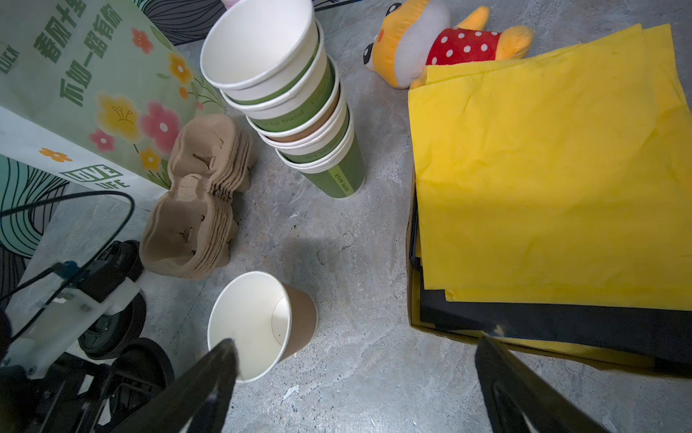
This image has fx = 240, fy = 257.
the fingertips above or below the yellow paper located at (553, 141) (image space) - below
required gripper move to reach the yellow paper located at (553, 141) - right: 18.7 centimetres, up: 4.1 centimetres, forward: 16.8 centimetres
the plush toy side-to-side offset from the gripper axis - right: 8.2 centimetres
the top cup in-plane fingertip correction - left: 7.3 centimetres, up: 11.3 centimetres
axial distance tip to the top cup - 17.0 centimetres
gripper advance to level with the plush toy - 30.9 centimetres
